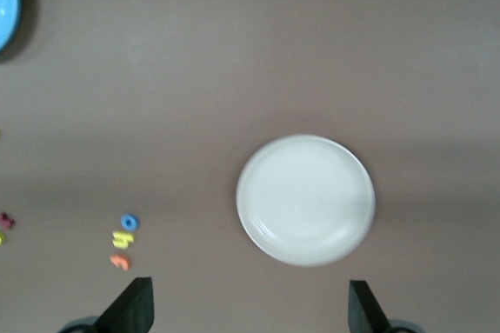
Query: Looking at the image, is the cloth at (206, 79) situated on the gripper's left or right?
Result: Can't see any cloth
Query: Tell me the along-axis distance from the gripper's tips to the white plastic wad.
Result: Can't see any white plastic wad
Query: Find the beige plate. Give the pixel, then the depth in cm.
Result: (305, 200), 51.2 centimetres
